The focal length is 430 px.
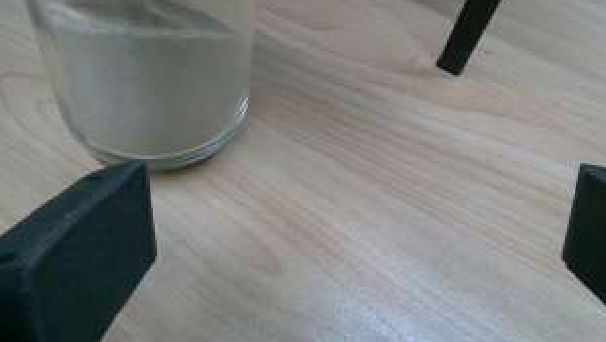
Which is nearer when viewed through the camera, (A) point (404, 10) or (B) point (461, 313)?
(B) point (461, 313)

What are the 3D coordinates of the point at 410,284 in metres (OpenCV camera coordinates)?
(0.020, 0.021, 0.080)

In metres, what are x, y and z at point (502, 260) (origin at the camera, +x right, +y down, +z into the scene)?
(0.041, 0.018, 0.086)

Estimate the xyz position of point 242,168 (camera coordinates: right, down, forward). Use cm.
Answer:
(-1.3, -0.1, 9.1)

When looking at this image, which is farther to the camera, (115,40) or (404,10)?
(404,10)

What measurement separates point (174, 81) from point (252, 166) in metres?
0.03

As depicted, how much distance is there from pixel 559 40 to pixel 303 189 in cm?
13.0

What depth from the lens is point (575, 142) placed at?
0.12m

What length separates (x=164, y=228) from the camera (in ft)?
0.26

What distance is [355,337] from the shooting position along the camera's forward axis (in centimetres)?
7.2

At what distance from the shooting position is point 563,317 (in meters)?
0.08

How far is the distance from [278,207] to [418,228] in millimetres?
29

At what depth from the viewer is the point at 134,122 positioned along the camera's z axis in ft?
0.24

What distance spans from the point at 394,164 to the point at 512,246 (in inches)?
1.20

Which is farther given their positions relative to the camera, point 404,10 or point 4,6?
point 404,10

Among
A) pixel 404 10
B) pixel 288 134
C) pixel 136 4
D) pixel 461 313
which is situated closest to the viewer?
pixel 136 4

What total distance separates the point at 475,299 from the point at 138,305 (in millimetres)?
59

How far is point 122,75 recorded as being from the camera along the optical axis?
0.07 m

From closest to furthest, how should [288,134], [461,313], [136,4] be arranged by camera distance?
[136,4]
[461,313]
[288,134]

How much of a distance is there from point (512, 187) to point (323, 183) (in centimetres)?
4.6

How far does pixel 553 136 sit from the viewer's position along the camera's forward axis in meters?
0.12

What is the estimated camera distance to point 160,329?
0.222 ft

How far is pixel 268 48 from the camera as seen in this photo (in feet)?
0.39
